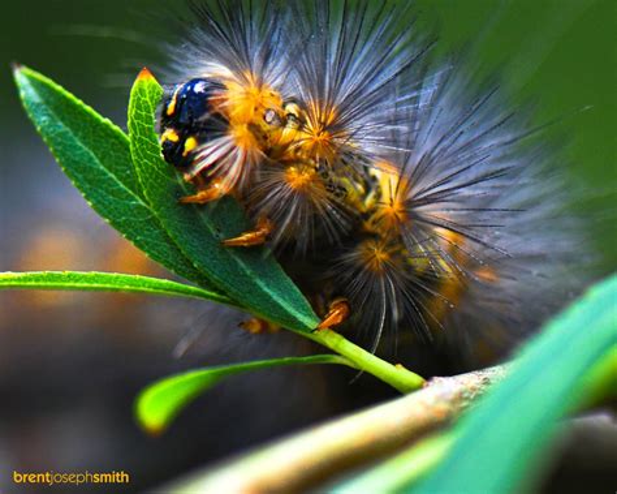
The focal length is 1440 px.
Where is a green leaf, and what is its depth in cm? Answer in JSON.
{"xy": [210, 226], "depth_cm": 5.7}
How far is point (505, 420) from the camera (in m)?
0.038
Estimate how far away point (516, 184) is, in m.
0.075
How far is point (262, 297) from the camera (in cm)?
5.6
